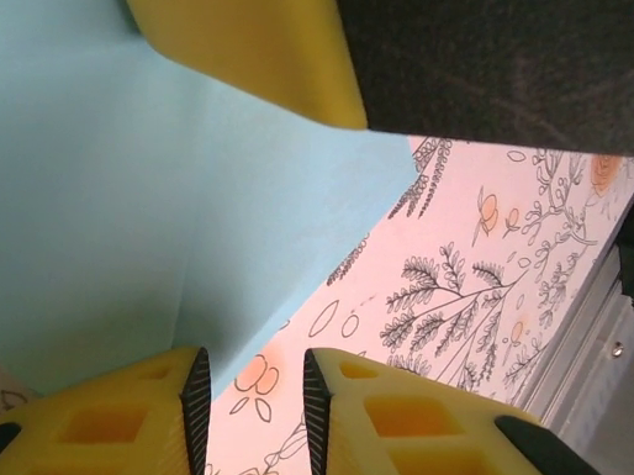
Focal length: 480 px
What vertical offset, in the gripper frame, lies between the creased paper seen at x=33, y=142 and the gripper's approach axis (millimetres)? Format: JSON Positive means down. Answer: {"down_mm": -48}
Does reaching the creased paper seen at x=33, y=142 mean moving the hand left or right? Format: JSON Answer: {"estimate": "left"}
